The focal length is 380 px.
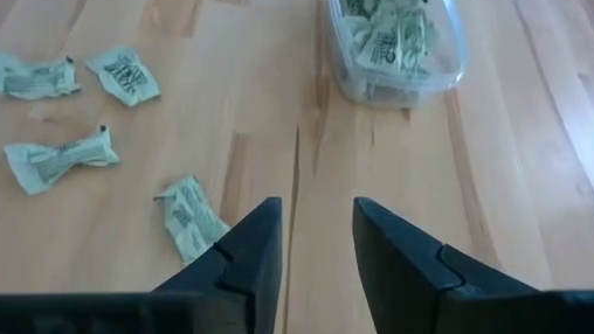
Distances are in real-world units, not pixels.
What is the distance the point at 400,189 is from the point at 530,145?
12.6 cm

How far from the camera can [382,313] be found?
84 millimetres

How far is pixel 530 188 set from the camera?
0.925 feet

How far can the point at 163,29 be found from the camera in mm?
288

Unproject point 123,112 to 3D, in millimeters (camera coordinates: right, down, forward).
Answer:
(-115, -36, 248)

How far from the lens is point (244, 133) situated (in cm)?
25.9

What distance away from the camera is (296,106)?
27.8 cm

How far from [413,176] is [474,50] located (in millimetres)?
159

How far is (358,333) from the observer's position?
21.2 cm

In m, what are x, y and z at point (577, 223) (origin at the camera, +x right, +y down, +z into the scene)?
(0.200, 0.040, 0.275)

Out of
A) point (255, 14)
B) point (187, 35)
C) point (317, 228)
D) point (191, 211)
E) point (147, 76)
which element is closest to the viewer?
point (191, 211)

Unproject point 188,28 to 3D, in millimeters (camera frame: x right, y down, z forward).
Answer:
(-85, -109, 294)

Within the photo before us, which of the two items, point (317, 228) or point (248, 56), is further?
point (248, 56)

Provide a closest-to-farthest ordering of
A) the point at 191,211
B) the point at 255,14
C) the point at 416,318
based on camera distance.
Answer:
the point at 416,318, the point at 191,211, the point at 255,14

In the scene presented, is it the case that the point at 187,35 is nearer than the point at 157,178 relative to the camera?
No

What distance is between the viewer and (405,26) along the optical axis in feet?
0.91

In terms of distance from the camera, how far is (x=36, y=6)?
27.6 cm

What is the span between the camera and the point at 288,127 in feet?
0.88

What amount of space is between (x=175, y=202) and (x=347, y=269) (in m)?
0.11

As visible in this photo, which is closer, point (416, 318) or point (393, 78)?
point (416, 318)

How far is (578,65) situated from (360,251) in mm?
384

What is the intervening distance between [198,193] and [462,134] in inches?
7.97
